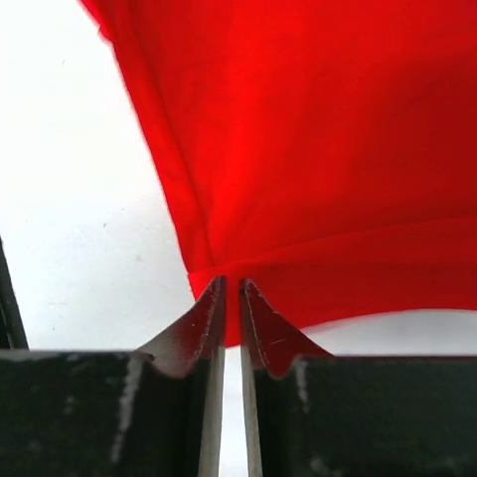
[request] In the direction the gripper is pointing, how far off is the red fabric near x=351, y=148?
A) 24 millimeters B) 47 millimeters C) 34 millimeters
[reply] B
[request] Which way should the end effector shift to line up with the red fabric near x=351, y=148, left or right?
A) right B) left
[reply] A
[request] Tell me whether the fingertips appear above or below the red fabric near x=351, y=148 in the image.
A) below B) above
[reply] A
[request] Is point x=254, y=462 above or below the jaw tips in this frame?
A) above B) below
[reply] B
